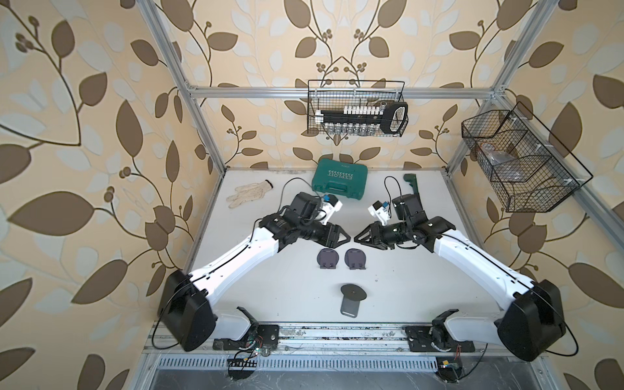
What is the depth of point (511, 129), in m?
0.826
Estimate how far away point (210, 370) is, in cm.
70.7
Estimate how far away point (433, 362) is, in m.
0.719
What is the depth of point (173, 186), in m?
0.879
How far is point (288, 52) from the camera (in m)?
0.835
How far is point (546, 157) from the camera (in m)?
0.691
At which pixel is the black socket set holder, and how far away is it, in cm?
(355, 120), 85.5 cm
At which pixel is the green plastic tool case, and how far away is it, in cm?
(329, 175), 113.5 cm
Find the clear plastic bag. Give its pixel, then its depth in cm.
(506, 167), 71.5 cm
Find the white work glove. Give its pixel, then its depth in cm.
(252, 191), 112.7 cm
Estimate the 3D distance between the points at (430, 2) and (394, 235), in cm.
71.5
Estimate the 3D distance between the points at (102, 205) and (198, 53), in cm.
58.8
